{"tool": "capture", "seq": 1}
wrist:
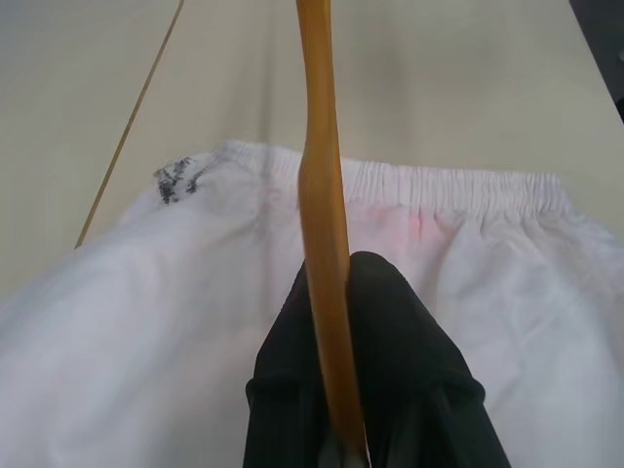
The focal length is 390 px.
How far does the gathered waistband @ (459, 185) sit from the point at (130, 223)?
The Euclidean distance from the point at (130, 223) to the gathered waistband @ (459, 185) measures 8.2 inches.
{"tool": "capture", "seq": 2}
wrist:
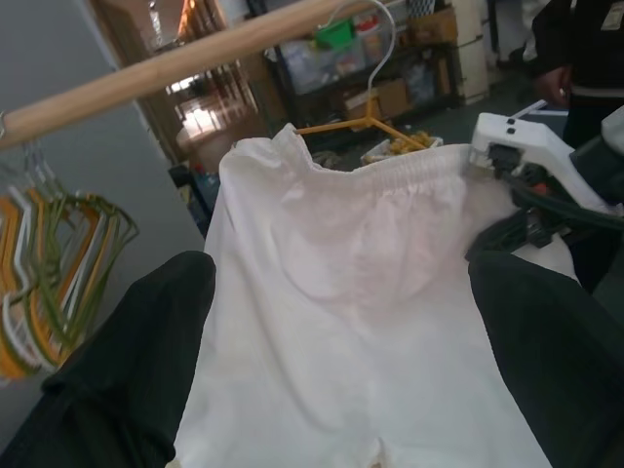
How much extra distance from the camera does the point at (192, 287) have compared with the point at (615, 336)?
The front-to-back separation from the point at (615, 336) back to the point at (192, 287) is 1.1 inches.
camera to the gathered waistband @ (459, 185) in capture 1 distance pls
The z-distance from the camera to the gathered waistband @ (459, 185) in capture 1 is 10.1 inches.
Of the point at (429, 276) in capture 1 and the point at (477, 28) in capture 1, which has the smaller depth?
For the point at (429, 276) in capture 1 versus the point at (477, 28) in capture 1, closer to the camera is the point at (429, 276) in capture 1.
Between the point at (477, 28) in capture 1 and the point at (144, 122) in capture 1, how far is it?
The point at (477, 28) in capture 1 lies at a distance from the point at (144, 122) in capture 1 of about 12.0 inches.
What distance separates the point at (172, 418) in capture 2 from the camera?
The scene depth at the point at (172, 418) in capture 2 is 2.9 inches.
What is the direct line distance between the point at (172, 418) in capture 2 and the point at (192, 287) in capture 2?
Taking depth into account, the point at (172, 418) in capture 2 and the point at (192, 287) in capture 2 are 1.1 inches apart.
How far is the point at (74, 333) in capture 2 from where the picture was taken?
The z-distance from the camera to the point at (74, 333) in capture 2 is 12.2 inches.
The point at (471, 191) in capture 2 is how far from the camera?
The camera sees the point at (471, 191) in capture 2 at a depth of 11.6 inches.
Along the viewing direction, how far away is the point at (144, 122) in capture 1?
The z-distance from the camera to the point at (144, 122) in capture 1 is 11.7 inches.
